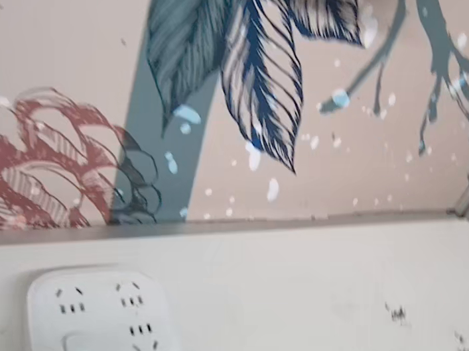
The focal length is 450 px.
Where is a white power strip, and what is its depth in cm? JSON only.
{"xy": [101, 328], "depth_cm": 31.0}
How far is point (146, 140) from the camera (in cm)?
43.9
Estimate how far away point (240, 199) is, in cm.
54.7
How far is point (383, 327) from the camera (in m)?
0.475
